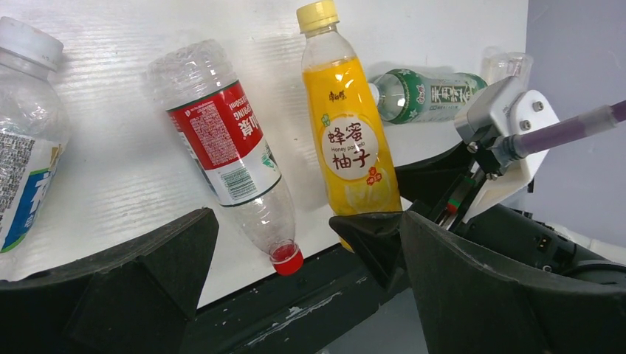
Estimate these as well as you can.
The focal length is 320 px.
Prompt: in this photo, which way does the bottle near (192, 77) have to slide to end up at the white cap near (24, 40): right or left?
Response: left

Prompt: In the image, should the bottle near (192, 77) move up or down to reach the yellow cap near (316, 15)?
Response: up

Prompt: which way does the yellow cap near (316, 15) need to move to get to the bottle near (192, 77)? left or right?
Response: left

